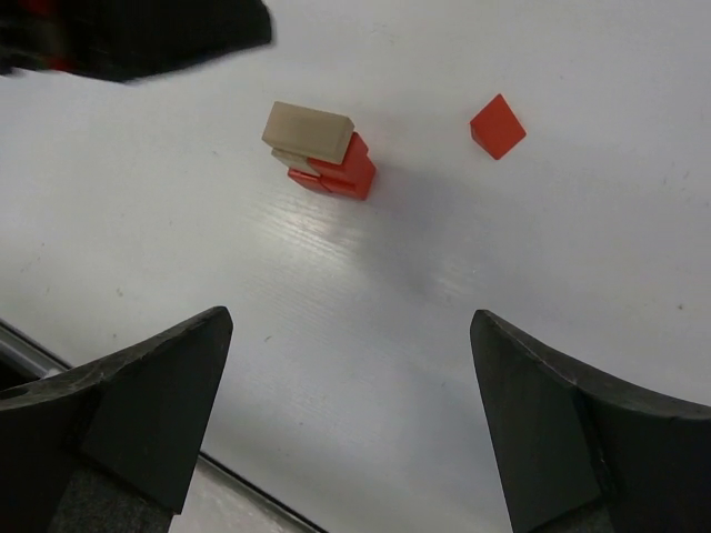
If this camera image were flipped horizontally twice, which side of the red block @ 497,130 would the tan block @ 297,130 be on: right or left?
left
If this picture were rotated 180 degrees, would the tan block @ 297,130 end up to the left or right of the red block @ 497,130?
right
